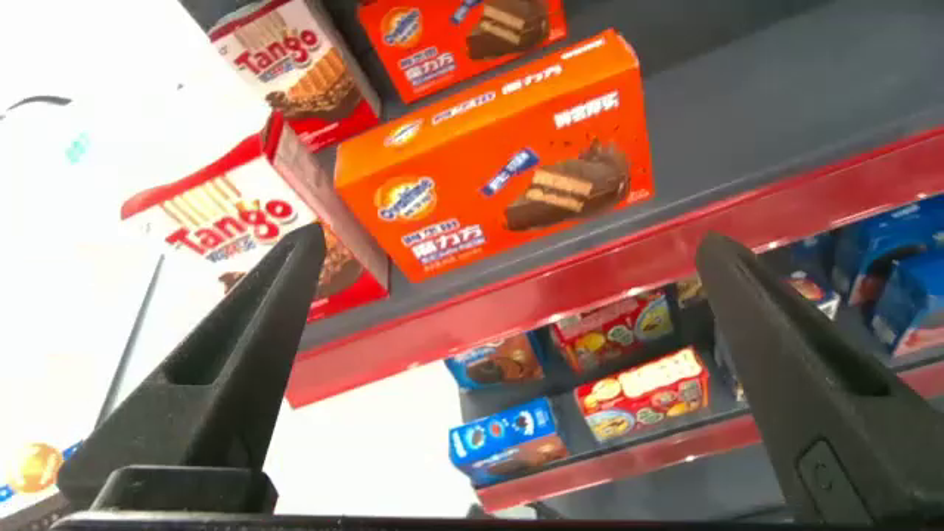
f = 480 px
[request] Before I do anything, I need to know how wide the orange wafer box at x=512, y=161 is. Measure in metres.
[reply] 0.112 metres.
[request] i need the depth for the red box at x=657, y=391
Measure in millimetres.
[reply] 588 millimetres.
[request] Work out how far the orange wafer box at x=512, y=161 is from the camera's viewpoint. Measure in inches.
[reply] 11.5 inches.
